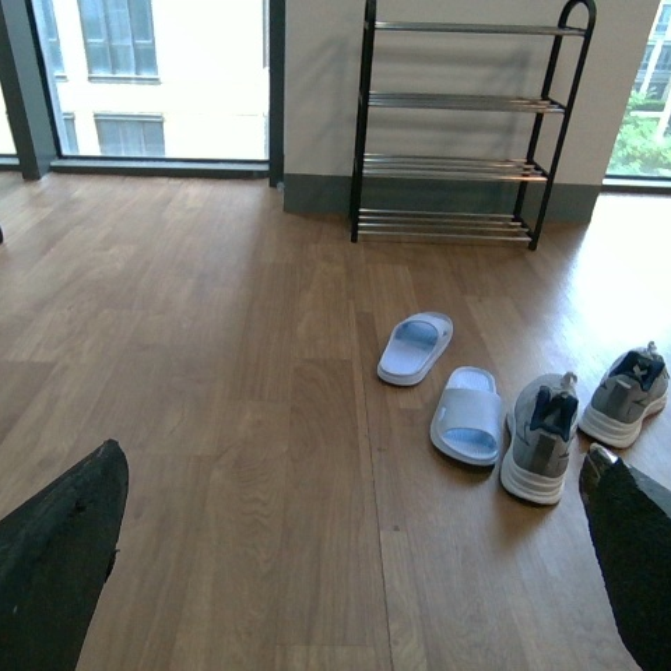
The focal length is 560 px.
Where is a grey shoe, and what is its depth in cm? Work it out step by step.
Pixel: (632, 392)
Edges: (593, 436), (661, 358)
Span in the image = √((661 - 593)² + (436 - 358)²) = 103 px
Actual span ≈ 15.3 cm
Depth = focal length · actual span / span in the image = 560 · 15.3 / 103 = 83.2 cm
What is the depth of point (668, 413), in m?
0.898
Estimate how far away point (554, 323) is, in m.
1.134
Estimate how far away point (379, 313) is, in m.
1.159
